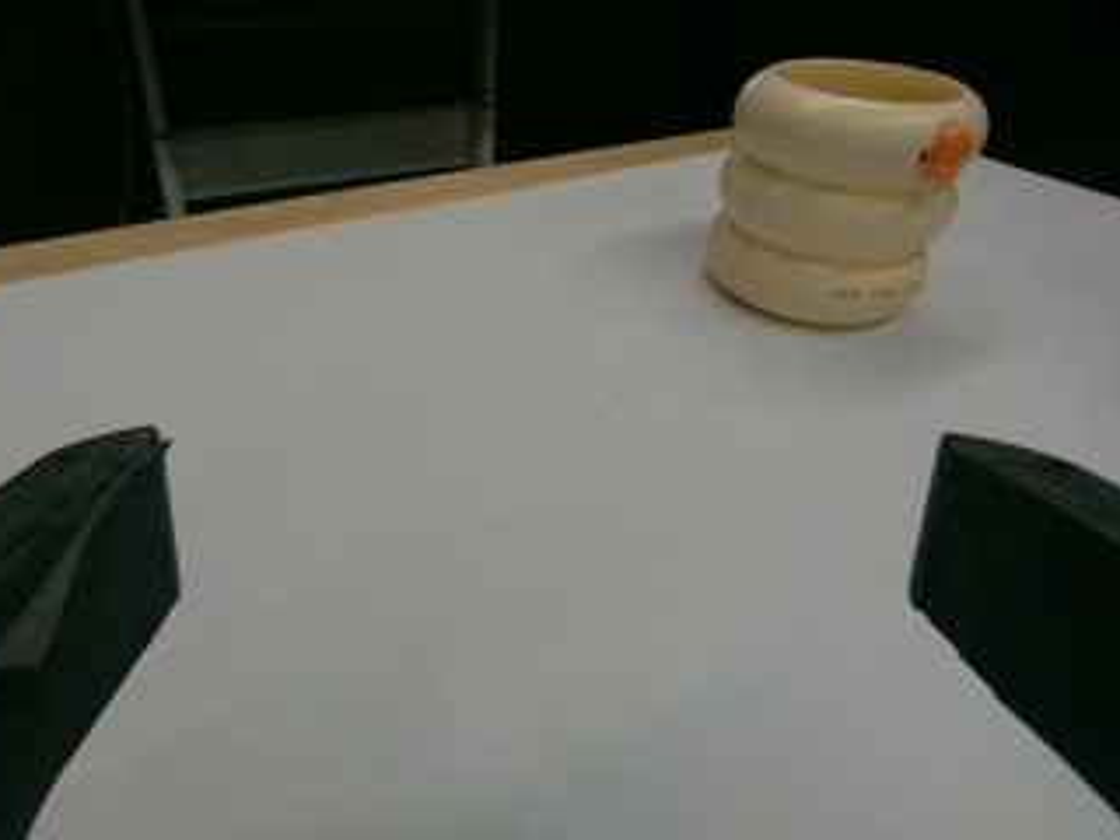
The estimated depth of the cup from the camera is 29.7 centimetres.
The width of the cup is 9.6 centimetres.
